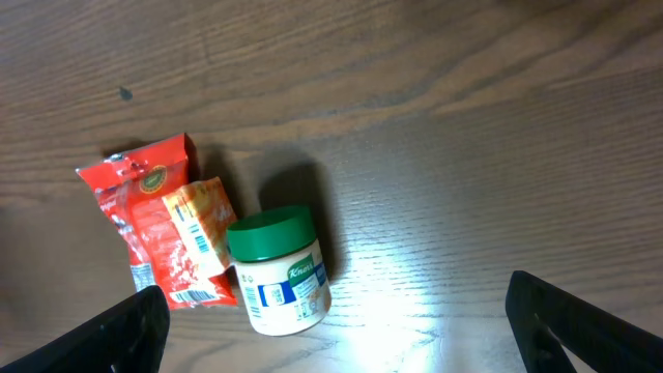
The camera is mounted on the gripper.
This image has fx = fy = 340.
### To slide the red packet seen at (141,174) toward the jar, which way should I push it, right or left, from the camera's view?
Right

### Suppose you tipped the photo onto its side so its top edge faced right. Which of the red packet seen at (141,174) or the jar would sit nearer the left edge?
The jar

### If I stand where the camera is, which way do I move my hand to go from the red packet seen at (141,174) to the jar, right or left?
Right

